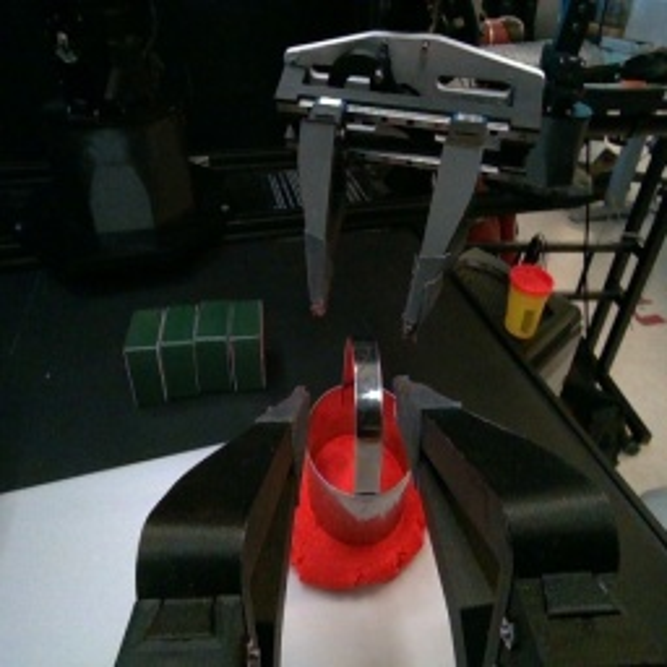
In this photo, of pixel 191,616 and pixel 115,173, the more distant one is pixel 115,173.
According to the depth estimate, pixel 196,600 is 7.0 cm from the camera.
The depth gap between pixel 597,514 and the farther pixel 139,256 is 29.9 cm.
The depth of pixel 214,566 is 7.0 cm.
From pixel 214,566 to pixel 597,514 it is 6.8 cm.
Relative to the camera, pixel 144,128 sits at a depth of 35.6 cm.
